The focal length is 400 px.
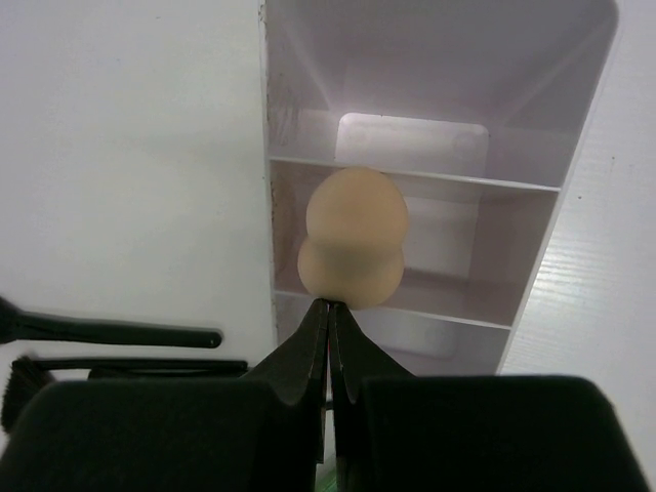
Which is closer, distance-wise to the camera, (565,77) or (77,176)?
(565,77)

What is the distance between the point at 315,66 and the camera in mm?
155

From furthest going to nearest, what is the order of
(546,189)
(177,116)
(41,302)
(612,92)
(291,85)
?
(41,302) → (177,116) → (612,92) → (291,85) → (546,189)

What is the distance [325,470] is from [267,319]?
0.486 feet

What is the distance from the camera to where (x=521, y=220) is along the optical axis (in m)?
0.15

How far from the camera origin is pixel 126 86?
0.849ft

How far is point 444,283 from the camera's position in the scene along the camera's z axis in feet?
0.77

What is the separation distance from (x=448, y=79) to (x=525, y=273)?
0.08 m

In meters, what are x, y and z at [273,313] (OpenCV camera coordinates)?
(-0.026, 0.026, 0.170)

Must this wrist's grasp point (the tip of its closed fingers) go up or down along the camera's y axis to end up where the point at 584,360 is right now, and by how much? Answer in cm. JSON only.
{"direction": "down", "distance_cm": 4.2}

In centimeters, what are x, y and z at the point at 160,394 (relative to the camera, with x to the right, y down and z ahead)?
(-1.5, 1.2, 3.3)

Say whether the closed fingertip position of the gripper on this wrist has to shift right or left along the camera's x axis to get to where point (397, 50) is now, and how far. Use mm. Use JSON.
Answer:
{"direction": "right", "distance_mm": 25}

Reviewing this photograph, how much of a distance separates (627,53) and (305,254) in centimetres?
21.3

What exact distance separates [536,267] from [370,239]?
0.06 metres

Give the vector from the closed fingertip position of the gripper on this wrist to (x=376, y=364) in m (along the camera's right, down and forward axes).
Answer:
(0.012, 0.003, -0.061)

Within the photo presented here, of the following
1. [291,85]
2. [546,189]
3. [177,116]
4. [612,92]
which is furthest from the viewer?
[177,116]

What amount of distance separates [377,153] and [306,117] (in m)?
0.08

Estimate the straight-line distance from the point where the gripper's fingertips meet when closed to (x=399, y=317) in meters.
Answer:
0.10

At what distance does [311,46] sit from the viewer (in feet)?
0.46

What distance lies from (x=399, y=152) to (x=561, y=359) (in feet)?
0.50

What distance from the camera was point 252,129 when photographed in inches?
9.80

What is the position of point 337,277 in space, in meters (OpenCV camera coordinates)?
(0.001, 0.009, 0.137)

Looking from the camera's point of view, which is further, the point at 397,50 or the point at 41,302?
the point at 41,302

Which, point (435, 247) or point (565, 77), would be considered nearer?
point (565, 77)

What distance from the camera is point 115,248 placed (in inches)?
10.61

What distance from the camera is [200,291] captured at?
263 millimetres

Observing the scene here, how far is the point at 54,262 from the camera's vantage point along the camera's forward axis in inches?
10.92
